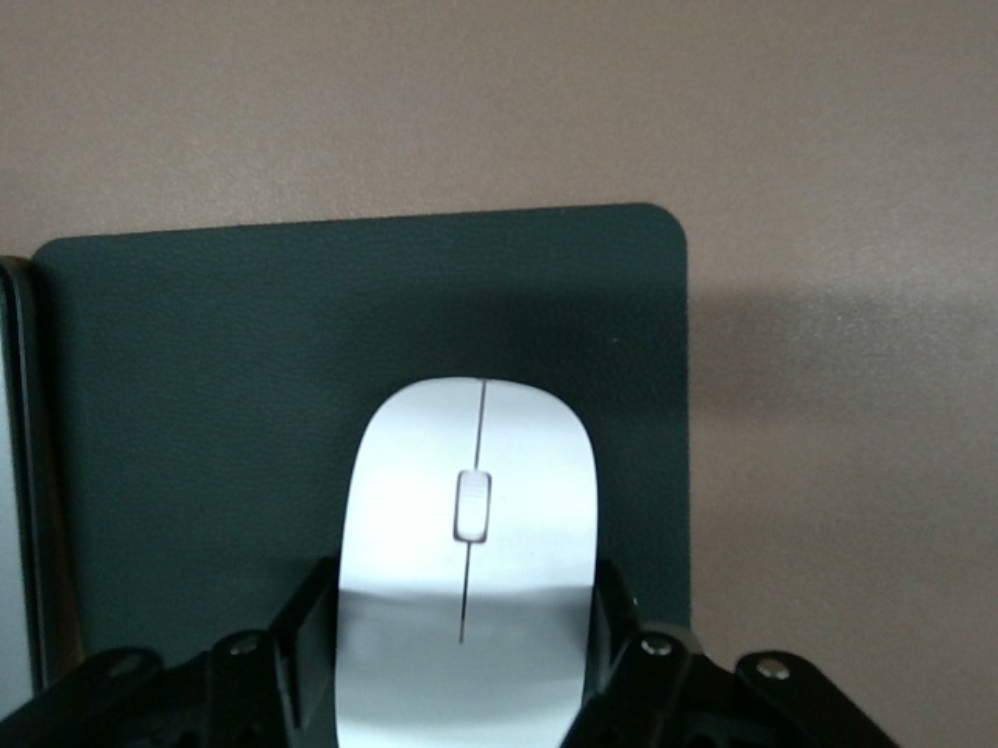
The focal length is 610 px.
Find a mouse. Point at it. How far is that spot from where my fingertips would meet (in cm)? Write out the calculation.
Where the fingertips would meet: at (466, 609), depth ≈ 16.4 cm
Mouse: at (470, 549), depth ≈ 12.7 cm
Ahead = object depth − fingertip depth = 12.7 − 16.4 = -3.7 cm
Right of the fingertips ≈ 0.3 cm
Down from the fingertips ≈ -2.7 cm
Distance = √(ahead² + right² + down²) = √((-3.7)² + 0.3² + (-2.7)²) = 4.6 cm
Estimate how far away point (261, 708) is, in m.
0.089
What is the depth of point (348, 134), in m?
0.145
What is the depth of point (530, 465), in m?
0.131
